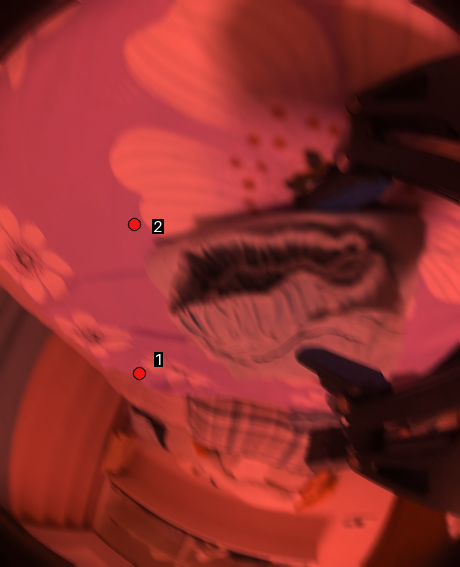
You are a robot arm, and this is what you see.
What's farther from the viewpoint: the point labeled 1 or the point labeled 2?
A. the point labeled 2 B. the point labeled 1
B. the point labeled 1
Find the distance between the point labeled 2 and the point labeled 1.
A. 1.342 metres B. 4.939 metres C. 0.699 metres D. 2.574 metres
C. 0.699 metres
